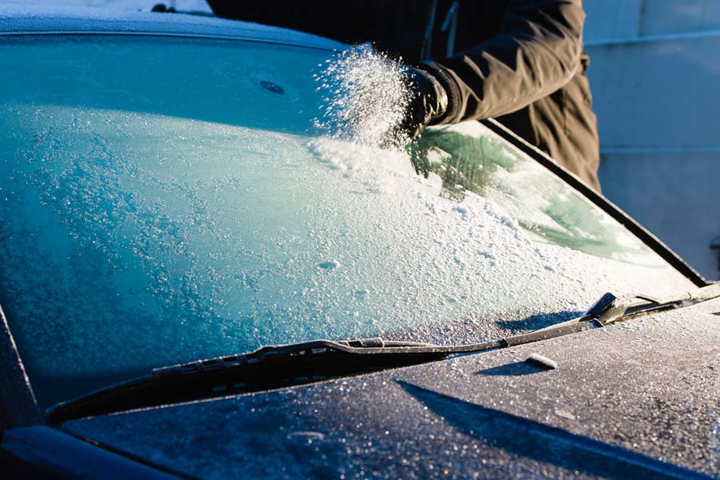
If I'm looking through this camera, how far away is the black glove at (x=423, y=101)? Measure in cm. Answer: 232.2 centimetres
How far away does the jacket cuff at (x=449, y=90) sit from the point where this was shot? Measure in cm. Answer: 239.2 centimetres
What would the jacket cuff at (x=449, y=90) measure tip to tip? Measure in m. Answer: 0.135 metres
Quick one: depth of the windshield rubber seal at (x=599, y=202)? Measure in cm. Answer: 248.3 centimetres
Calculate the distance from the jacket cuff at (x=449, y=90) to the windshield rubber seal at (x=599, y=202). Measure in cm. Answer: 39.6 centimetres
